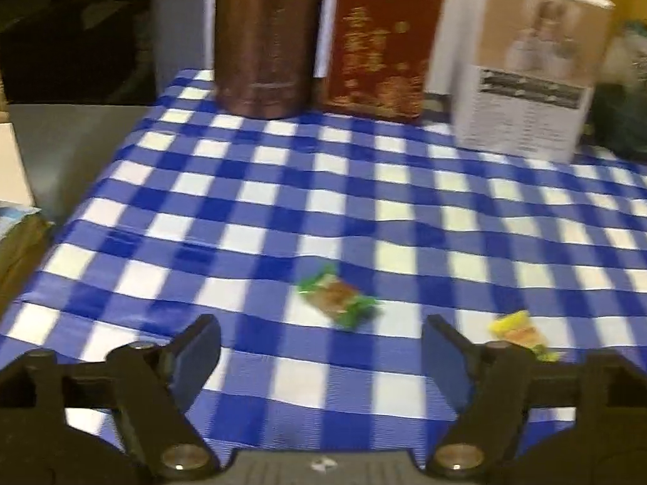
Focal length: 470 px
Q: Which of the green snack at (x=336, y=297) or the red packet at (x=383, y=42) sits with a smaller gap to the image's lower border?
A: The green snack.
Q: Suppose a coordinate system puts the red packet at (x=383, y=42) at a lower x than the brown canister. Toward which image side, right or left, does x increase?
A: Left.
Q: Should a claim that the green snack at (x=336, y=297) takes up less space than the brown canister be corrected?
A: No.
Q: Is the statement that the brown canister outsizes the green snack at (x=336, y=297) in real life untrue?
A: No.
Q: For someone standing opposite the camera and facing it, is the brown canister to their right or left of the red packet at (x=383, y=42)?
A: Right.
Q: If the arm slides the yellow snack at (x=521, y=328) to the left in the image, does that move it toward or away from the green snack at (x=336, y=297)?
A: Toward.
